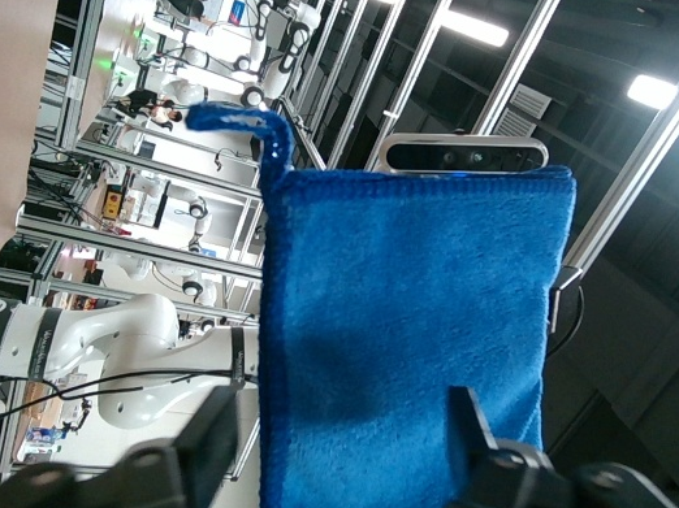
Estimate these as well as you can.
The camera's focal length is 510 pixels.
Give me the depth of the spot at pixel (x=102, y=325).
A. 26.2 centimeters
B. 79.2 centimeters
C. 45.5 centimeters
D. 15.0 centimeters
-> B
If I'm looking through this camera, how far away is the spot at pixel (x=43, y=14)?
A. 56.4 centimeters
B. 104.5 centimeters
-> B
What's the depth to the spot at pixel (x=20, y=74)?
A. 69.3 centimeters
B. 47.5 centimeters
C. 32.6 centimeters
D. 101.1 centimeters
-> D
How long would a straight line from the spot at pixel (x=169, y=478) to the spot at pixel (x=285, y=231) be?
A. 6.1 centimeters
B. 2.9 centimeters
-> A
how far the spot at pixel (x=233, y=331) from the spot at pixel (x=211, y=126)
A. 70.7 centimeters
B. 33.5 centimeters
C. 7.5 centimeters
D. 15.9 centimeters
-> A
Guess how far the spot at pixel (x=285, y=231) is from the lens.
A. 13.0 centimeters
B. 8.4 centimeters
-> A
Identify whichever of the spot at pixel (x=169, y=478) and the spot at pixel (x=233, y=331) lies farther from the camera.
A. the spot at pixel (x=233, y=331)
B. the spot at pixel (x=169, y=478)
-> A
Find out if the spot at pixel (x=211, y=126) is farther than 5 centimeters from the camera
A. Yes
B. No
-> A
